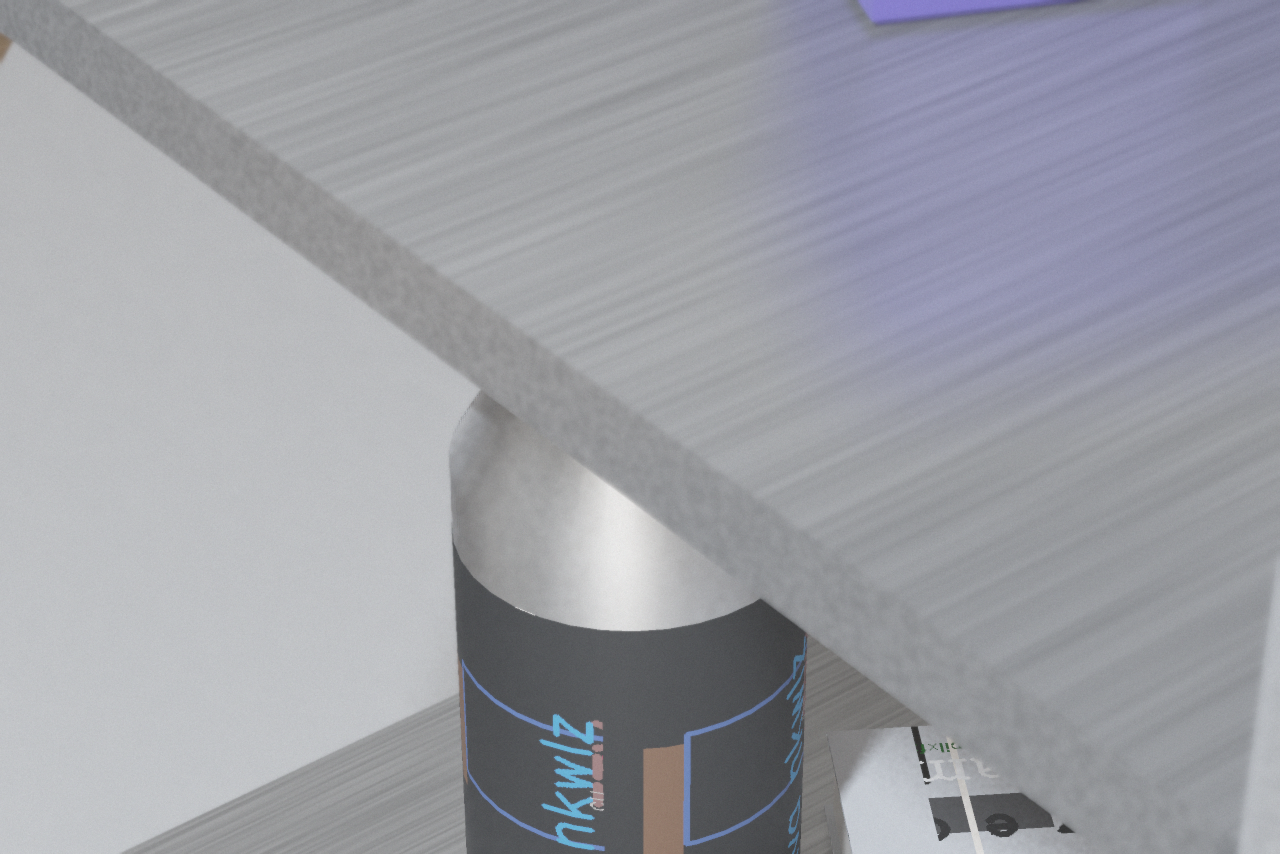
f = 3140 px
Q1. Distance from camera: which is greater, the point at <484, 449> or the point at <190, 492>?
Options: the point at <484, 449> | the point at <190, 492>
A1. the point at <190, 492>

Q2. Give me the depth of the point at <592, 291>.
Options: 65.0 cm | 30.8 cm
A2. 30.8 cm

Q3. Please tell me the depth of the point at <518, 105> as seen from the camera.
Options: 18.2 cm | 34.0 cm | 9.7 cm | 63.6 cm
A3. 34.0 cm

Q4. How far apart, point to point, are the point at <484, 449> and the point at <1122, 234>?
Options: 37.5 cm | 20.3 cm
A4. 20.3 cm

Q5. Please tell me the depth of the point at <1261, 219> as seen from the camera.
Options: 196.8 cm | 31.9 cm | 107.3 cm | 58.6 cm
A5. 31.9 cm

